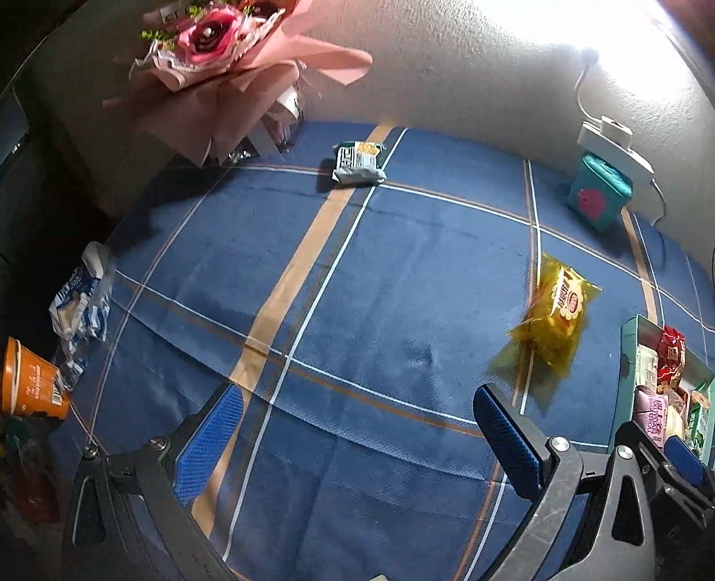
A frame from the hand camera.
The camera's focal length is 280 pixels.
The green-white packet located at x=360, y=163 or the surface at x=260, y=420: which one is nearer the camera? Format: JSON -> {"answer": "surface at x=260, y=420"}
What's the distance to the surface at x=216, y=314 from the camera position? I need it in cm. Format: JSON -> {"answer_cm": 24.6}
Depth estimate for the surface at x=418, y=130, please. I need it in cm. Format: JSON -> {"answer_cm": 35.9}
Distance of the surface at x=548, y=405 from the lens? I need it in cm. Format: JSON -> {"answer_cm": 18.4}
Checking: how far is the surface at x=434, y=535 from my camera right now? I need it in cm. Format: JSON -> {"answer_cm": 14.9}
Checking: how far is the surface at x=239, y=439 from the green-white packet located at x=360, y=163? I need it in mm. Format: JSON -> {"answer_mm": 310}
